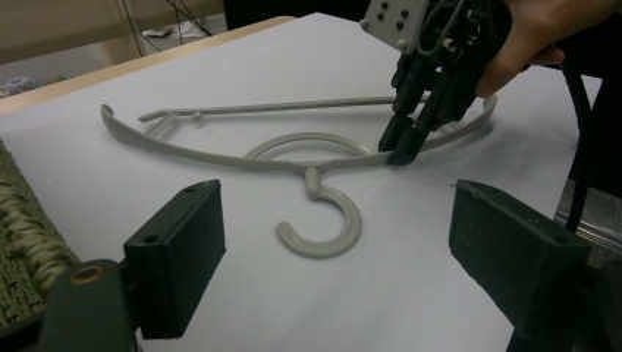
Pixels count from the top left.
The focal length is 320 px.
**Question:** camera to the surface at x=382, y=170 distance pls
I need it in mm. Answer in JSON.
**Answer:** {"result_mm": 295}

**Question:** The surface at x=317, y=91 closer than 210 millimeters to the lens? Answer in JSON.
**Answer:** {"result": false}

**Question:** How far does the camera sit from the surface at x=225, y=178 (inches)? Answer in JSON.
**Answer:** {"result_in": 11.0}

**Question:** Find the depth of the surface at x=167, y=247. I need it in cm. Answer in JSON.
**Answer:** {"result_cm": 6.6}

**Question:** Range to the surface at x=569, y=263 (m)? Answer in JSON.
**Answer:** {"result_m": 0.065}

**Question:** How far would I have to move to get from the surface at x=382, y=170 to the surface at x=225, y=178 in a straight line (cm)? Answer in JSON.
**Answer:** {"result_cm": 14.2}

